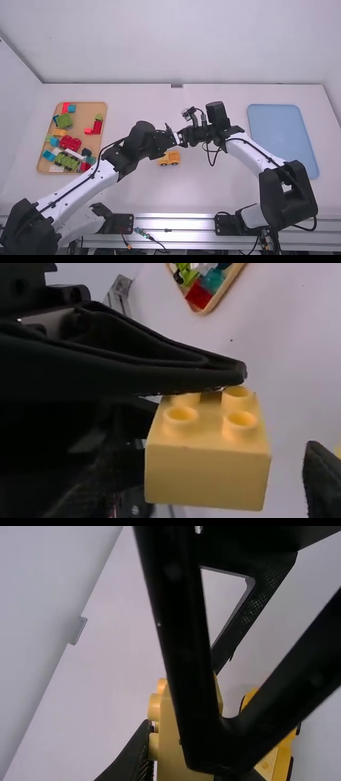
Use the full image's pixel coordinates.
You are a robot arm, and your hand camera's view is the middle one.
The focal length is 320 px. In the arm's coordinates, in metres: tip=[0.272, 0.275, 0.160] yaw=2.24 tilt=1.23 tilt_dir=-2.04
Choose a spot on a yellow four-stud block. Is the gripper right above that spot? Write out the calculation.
Yellow four-stud block: pixel (206, 477)
Spot straight below the gripper: (209, 460)
Gap right in the image ~ 0.006 m
Gap up in the image ~ -0.006 m
Image right, in the arm's axes = (cos(yaw), sin(yaw)) = (cos(2.24), sin(2.24)) = (-0.620, 0.784)
Image up, in the arm's axes = (-sin(yaw), cos(yaw)) = (-0.784, -0.620)
Move = gap right * image right + gap up * image up = 0.006 * (-0.620, 0.784) + (-0.006) * (-0.784, -0.620) = (0.001, 0.008) m
Goal = tip + move = (0.272, 0.275) + (0.001, 0.008) = (0.273, 0.283) m
Length of the move = sqrt(0.001**2 + 0.008**2) = 0.008 m
Lined up (within 0.02 m)? 0.008 < 0.02, so yes
